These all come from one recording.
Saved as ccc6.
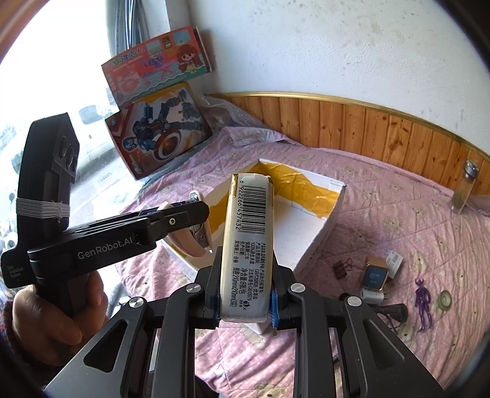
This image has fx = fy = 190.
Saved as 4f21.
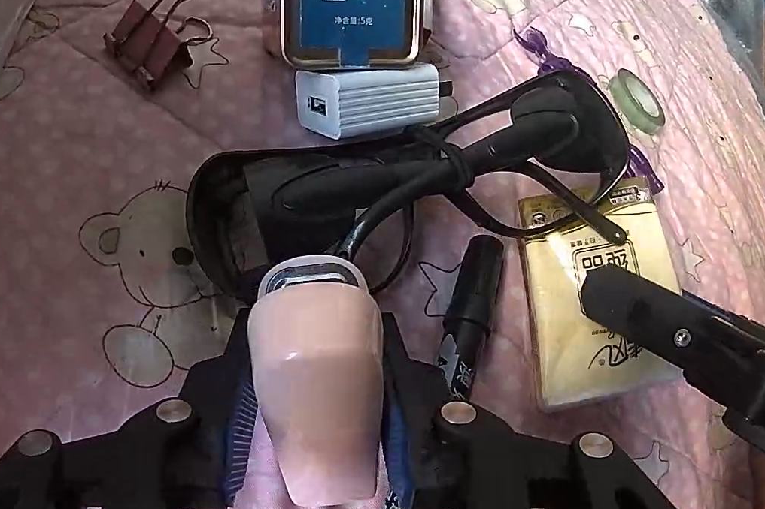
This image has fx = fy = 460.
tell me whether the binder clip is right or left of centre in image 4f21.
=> Left
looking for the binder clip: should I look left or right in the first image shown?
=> Right
